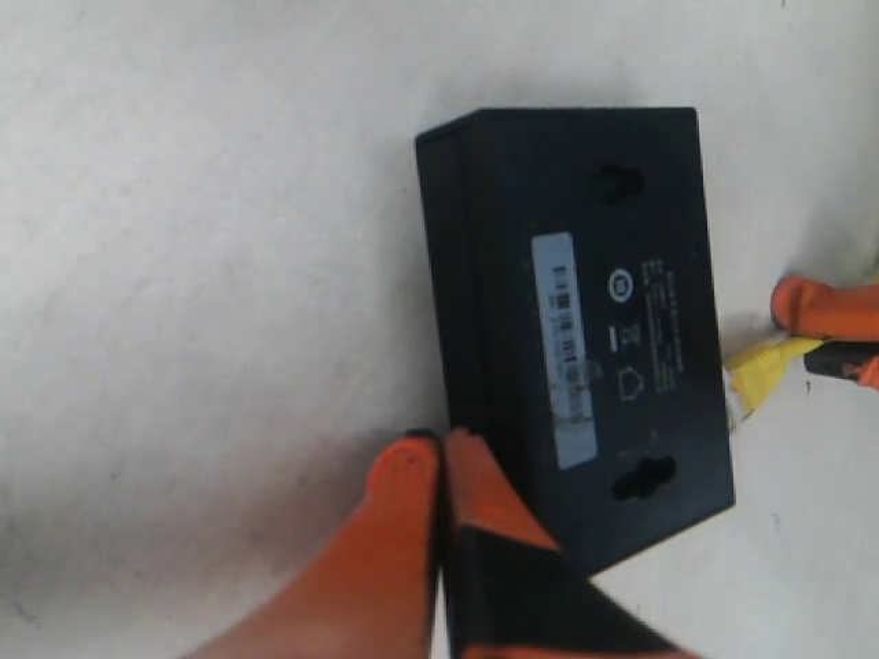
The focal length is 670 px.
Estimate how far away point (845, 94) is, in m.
0.22
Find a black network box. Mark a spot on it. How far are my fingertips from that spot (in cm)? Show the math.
Where the fingertips would meet: at (446, 479), depth: about 12.0 cm
Black network box: at (566, 223), depth: about 11.6 cm
Ahead = object depth - fingertip depth = 11.6 - 12.0 = -0.4 cm
Right of the fingertips: about 2.1 cm
Down from the fingertips: about -4.5 cm
Distance = sqrt(ahead^2 + right^2 + down^2) = sqrt((-0.4)^2 + 2.1^2 + (-4.5)^2) = 5.0 cm
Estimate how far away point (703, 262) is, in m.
0.14
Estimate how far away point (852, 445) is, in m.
0.22
